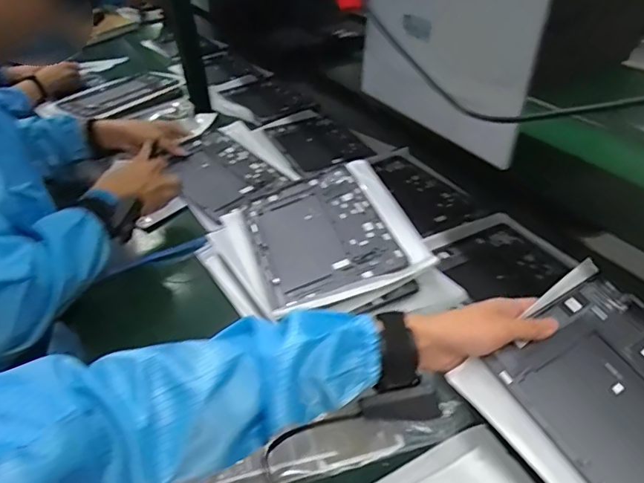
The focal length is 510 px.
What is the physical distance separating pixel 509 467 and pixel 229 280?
43.0cm

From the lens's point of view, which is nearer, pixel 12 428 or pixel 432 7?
pixel 12 428

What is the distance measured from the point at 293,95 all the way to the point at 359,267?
0.764 metres

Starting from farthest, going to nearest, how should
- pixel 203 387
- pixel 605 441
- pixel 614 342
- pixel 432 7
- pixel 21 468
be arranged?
pixel 432 7 → pixel 614 342 → pixel 605 441 → pixel 203 387 → pixel 21 468

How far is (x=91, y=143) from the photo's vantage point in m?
0.988

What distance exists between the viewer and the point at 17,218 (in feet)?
2.142

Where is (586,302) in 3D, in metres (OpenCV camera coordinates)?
(0.253, 0.058, 0.491)

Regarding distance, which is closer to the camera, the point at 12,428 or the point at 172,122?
the point at 12,428

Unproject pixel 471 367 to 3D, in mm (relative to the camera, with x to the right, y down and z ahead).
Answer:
(133, 112, 457)

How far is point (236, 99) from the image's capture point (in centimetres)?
134.0

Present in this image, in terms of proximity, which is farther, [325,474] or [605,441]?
[325,474]

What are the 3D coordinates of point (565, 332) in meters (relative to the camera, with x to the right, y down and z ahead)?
(0.225, 0.084, 0.473)

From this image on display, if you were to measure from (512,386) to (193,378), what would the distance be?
0.898 feet

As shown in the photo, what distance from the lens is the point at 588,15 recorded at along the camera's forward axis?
3.636 feet

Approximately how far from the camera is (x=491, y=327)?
1.482 ft

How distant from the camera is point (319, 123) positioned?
1.092m

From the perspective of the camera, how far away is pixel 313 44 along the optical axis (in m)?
1.650

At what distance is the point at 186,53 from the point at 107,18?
1.064 metres

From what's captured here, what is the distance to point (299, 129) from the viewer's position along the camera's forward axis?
1111 mm

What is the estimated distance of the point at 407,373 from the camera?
44.7cm

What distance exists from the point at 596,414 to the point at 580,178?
35.27 inches

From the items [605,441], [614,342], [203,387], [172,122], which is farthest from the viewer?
[172,122]

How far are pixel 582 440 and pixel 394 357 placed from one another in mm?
163
